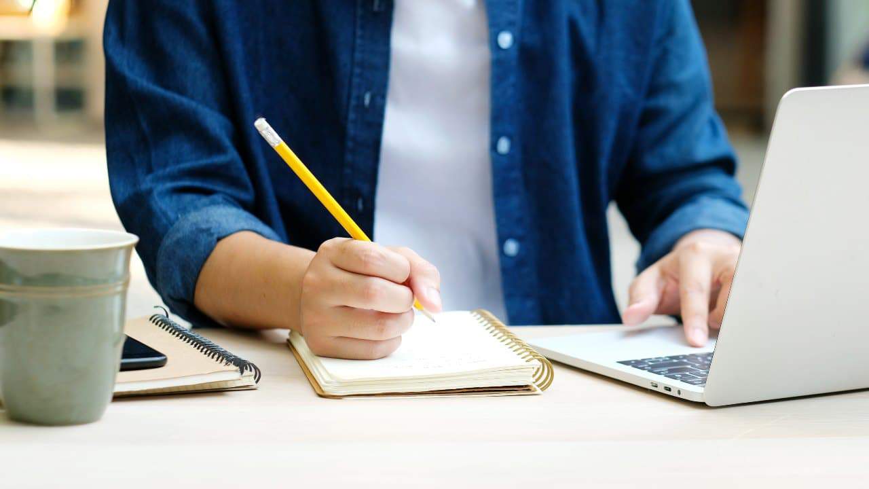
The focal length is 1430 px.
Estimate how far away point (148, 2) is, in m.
1.230
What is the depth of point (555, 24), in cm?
134.7
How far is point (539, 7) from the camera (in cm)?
135.5
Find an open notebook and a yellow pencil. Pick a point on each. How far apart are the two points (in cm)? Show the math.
Open notebook: at (435, 362), depth ≈ 95.3 cm
Yellow pencil: at (318, 189), depth ≈ 96.3 cm
Offset across the image ≈ 14.0 cm
Depth offset = 96.3 - 95.3 = 1.0 cm
Straight-line distance = sqrt(offset across the image^2 + depth offset^2) = sqrt(14.0^2 + 1.0^2) = 14.0 cm
